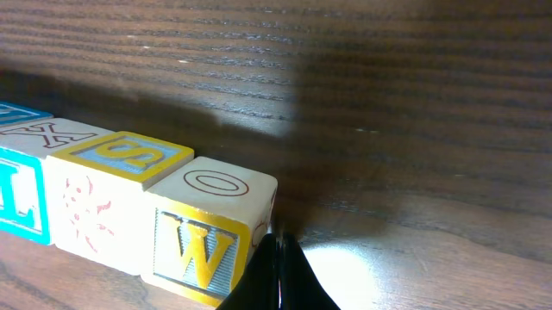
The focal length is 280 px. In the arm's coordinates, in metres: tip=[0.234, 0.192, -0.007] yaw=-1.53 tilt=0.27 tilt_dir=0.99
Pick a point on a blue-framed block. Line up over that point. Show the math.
Blue-framed block: at (28, 225)
Spot straight below the gripper: (277, 245)
Gap right in the picture: about -0.072 m
Gap up in the picture: about 0.015 m
Picture right, in the arm's axes = (cos(yaw), sin(yaw)) = (cos(-1.53), sin(-1.53)) = (0.041, -0.999)
Picture up, in the arm's axes = (-sin(yaw), cos(yaw)) = (0.999, 0.041)
Move = gap right * picture right + gap up * picture up = -0.072 * (0.041, -0.999) + 0.015 * (0.999, 0.041) = (0.012, 0.073) m
Goal = tip + move = (0.234, 0.192) + (0.012, 0.073) = (0.246, 0.265) m
Distance to move = sqrt(0.012^2 + 0.073^2) = 0.074 m
Lined up to begin with (within 0.02 m)? 0.074 >= 0.02, so no
